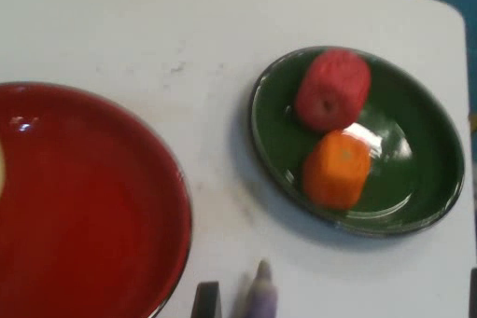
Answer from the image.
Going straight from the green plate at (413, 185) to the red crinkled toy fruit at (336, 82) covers 13.3cm.
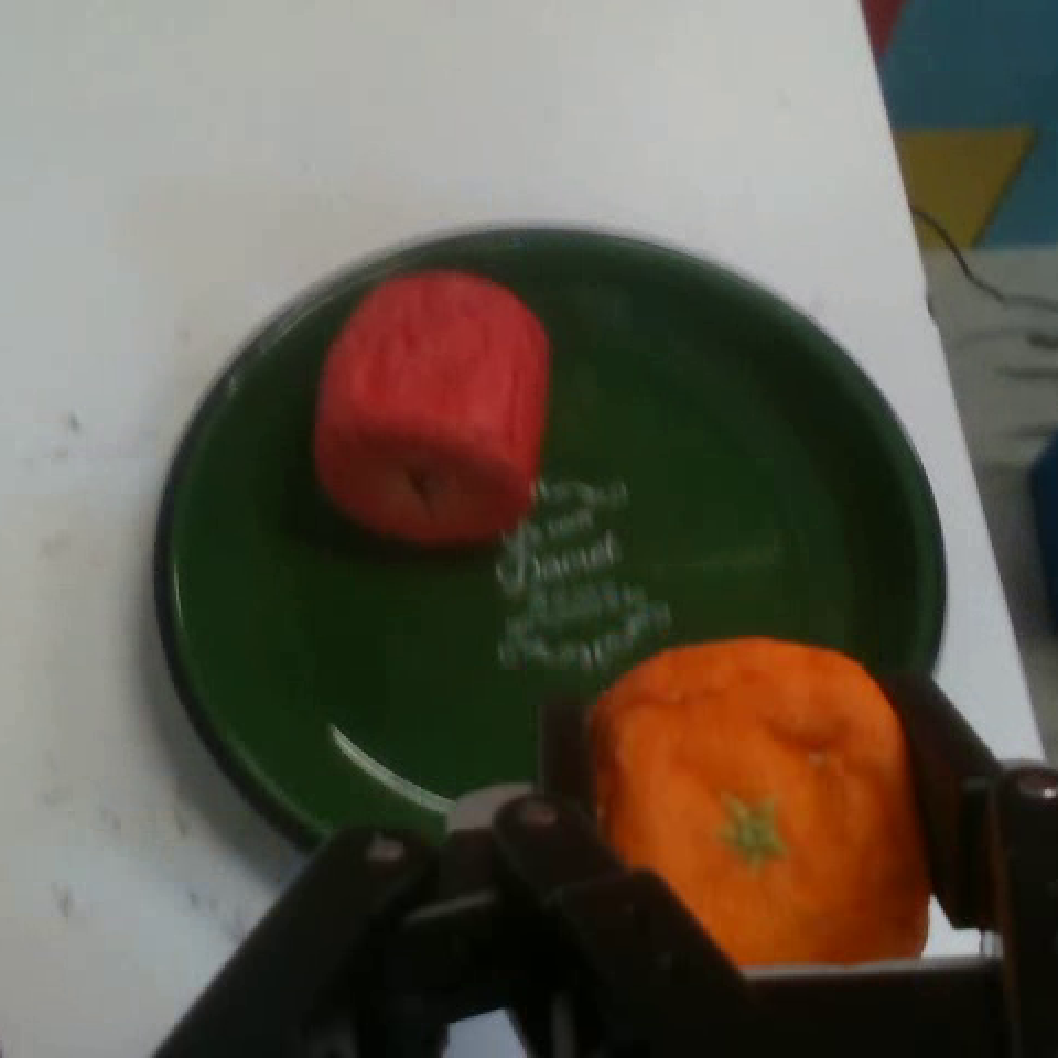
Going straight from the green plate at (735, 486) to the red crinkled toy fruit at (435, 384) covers 11.2cm.
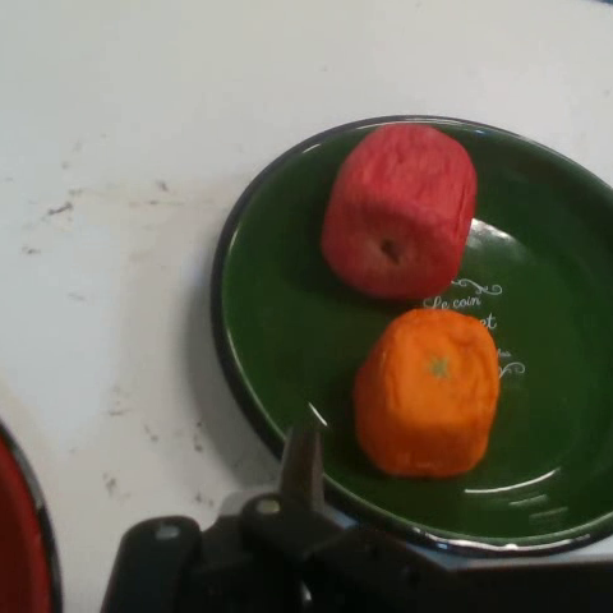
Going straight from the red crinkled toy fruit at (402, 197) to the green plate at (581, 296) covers 12.1cm.
